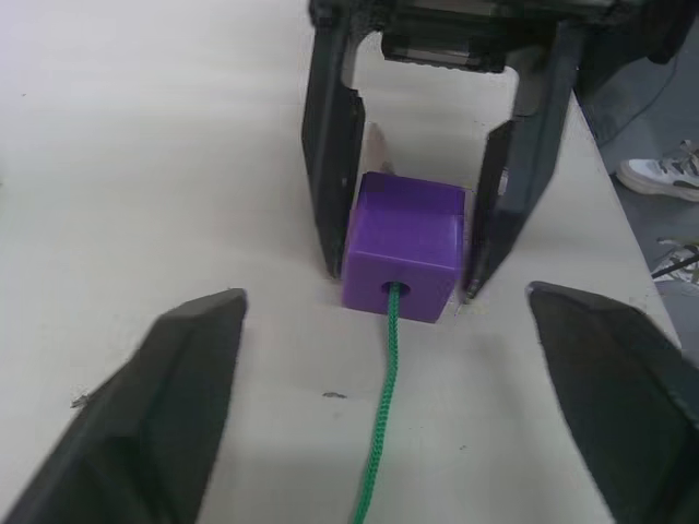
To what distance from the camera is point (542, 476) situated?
0.101 meters

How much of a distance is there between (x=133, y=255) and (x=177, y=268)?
15 mm

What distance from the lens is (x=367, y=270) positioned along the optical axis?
4.25 inches

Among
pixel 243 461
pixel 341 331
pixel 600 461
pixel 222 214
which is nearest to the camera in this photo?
pixel 600 461

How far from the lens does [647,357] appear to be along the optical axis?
64mm

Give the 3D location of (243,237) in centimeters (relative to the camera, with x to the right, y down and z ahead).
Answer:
(-3.4, -0.7, 13.6)

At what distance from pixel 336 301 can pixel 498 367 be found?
1.89 inches

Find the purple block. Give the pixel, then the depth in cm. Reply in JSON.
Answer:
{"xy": [402, 258], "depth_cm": 10.4}

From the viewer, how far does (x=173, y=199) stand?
5.65 inches

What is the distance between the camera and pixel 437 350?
0.388ft

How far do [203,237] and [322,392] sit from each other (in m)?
0.062

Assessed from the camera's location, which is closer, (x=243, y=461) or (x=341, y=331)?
(x=243, y=461)

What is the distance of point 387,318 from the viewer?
0.123m

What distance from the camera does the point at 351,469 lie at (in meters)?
0.100

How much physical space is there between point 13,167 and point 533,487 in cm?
18.7

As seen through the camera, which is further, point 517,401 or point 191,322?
point 517,401

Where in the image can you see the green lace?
(379,420)

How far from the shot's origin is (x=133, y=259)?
12.9 cm

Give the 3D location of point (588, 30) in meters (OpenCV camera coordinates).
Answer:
(0.060, -0.058, 0.107)
